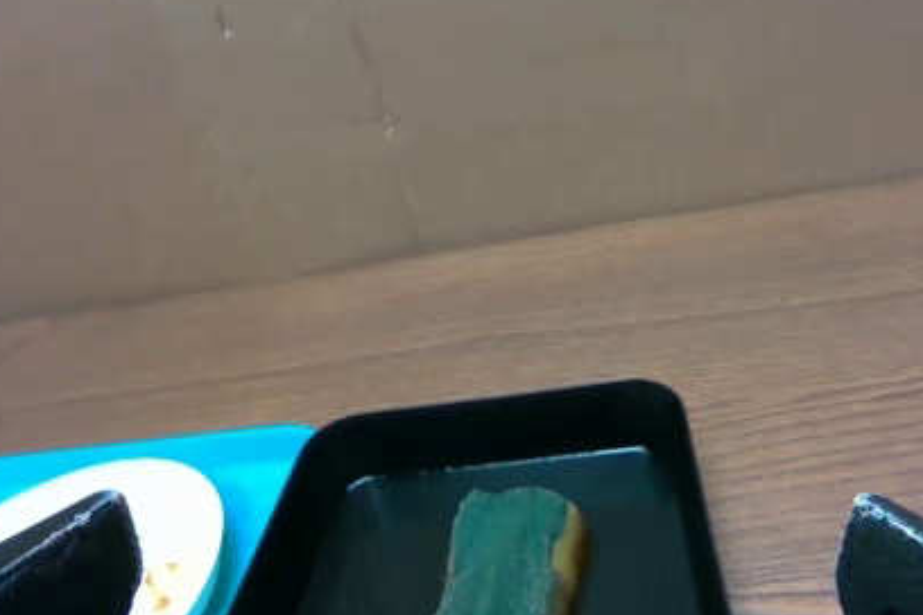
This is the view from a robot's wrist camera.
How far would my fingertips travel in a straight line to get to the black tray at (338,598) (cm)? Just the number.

26.0

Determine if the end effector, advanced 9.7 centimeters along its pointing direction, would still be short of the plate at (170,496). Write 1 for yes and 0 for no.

1

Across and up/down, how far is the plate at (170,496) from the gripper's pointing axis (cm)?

left 16.8, then down 20.3

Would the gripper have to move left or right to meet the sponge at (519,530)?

right

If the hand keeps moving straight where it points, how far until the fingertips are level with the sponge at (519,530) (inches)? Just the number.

6.1

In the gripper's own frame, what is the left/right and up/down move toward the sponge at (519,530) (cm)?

right 1.3, then down 15.3

